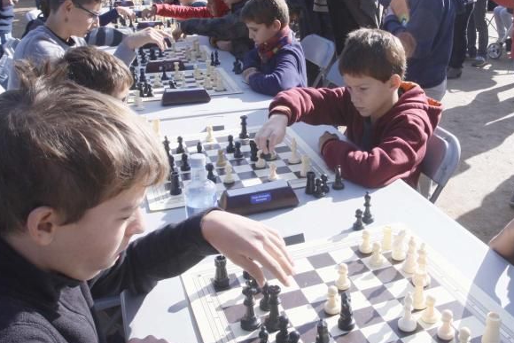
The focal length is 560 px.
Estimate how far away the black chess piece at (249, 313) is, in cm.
136.2
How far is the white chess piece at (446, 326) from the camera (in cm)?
133.2
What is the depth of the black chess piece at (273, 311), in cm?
135.8
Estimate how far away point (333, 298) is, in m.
1.424
